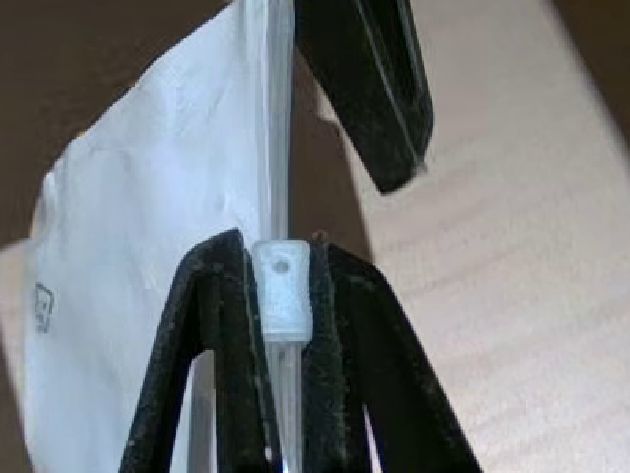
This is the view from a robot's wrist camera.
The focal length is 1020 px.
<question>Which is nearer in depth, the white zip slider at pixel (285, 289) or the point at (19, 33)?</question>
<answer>white zip slider at pixel (285, 289)</answer>
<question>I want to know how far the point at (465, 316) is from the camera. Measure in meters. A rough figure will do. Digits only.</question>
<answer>0.26</answer>
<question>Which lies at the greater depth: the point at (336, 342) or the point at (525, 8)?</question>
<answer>point at (525, 8)</answer>
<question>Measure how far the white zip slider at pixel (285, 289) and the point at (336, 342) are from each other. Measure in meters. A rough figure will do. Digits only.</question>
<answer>0.01</answer>
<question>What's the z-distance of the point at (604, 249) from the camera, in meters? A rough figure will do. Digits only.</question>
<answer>0.27</answer>
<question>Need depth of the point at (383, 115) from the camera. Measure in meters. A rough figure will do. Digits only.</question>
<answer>0.15</answer>
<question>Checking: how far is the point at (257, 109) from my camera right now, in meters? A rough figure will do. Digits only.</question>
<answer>0.13</answer>
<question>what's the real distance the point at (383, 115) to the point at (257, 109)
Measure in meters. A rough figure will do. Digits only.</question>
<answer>0.03</answer>
